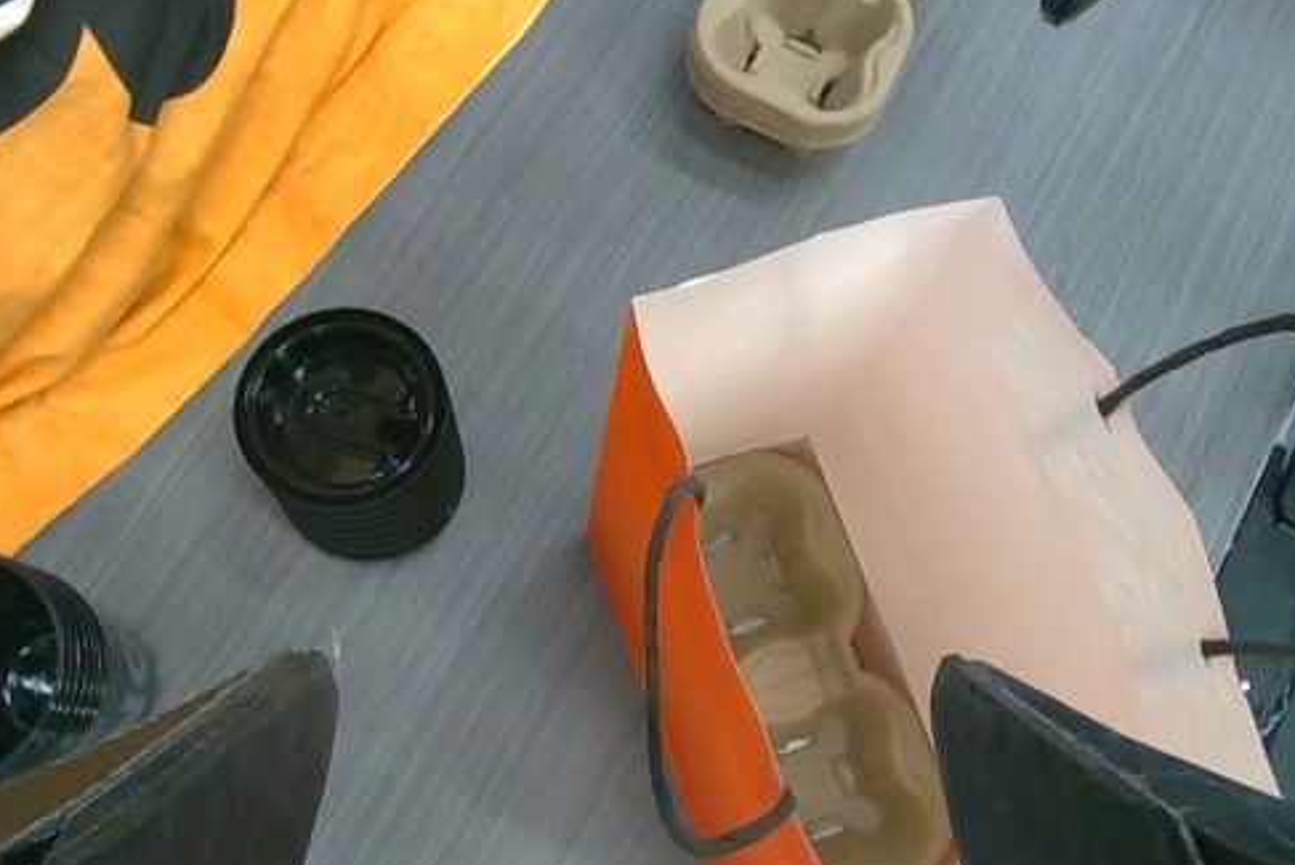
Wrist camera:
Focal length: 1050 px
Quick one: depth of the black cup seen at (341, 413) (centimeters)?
From the viewpoint of this photo, the black cup seen at (341, 413) is 45.5 cm away.
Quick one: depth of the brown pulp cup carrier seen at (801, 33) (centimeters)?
From the viewpoint of this photo, the brown pulp cup carrier seen at (801, 33) is 57.7 cm away.
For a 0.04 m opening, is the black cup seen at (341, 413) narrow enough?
nope
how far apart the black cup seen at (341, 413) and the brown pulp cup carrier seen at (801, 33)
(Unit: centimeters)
The distance separating the black cup seen at (341, 413) and the brown pulp cup carrier seen at (801, 33) is roughly 33.7 cm.
